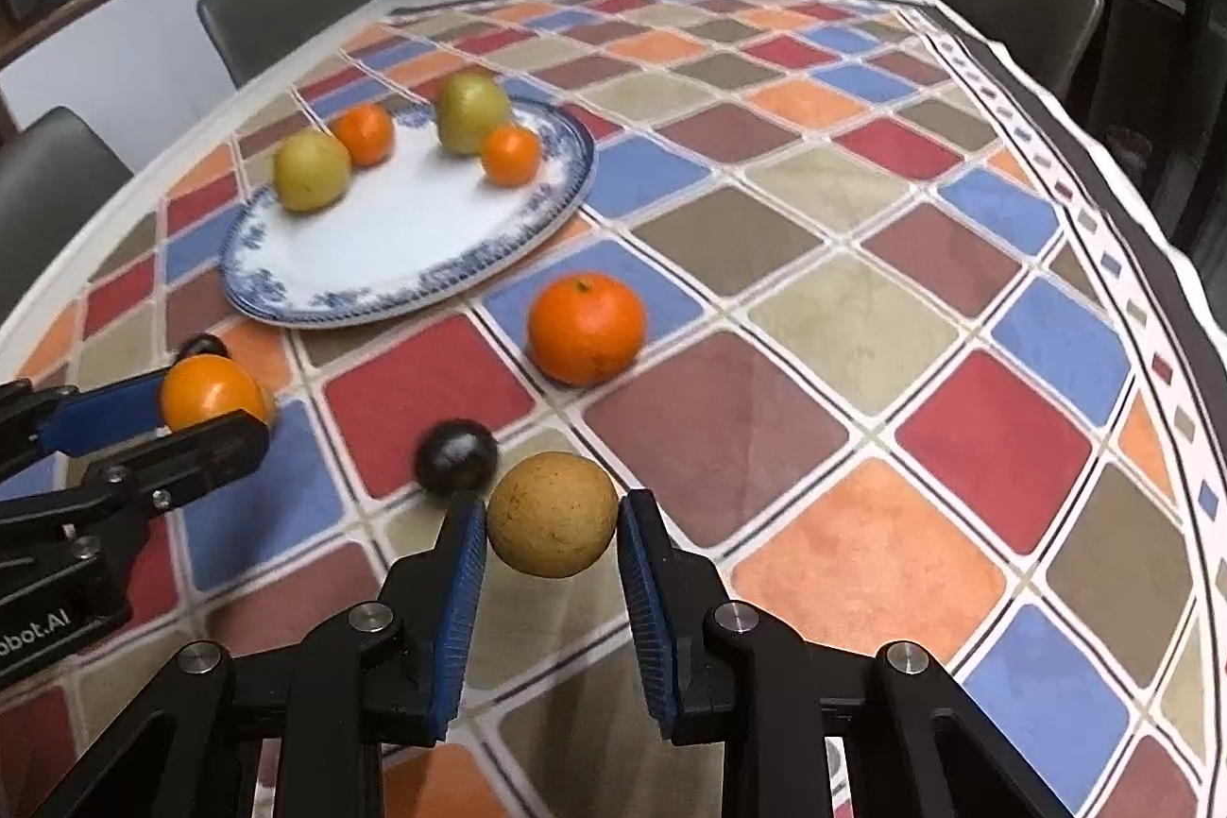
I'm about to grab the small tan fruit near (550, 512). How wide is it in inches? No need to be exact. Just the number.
1
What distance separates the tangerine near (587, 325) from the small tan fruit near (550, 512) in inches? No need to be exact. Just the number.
3
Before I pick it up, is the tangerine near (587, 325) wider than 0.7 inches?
yep
